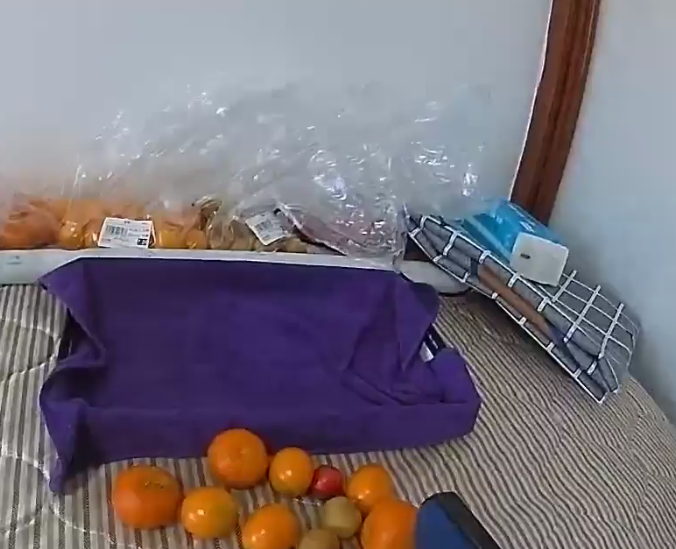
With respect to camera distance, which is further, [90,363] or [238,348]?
[238,348]

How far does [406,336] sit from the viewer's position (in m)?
0.506

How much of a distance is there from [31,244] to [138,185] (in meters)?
0.141

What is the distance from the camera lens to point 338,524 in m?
0.310

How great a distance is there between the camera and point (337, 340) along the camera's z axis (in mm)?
489

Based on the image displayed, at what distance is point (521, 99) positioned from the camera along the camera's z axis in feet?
2.635

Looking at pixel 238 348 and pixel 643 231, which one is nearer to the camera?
pixel 238 348

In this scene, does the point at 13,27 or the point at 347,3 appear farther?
the point at 347,3

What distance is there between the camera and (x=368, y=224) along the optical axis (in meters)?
0.605

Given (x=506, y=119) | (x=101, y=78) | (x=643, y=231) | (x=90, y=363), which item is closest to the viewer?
(x=90, y=363)

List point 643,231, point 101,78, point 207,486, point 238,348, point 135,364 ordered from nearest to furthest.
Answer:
1. point 207,486
2. point 135,364
3. point 238,348
4. point 101,78
5. point 643,231

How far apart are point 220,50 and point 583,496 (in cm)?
59.7

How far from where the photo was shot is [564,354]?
552mm

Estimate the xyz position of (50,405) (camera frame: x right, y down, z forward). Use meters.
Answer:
(-0.180, 0.082, 0.297)

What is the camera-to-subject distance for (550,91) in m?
0.785

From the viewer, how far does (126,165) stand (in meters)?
0.570

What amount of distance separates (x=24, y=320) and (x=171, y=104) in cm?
30.4

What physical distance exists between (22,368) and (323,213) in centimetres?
36.2

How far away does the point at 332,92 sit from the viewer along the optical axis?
674 millimetres

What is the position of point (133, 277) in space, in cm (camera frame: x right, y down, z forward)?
(-18.9, 0.1, 47.5)

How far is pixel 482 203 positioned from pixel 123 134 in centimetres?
40.4

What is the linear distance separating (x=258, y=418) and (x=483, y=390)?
0.805 ft

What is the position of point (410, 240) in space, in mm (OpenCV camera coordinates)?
(92, -43, 675)
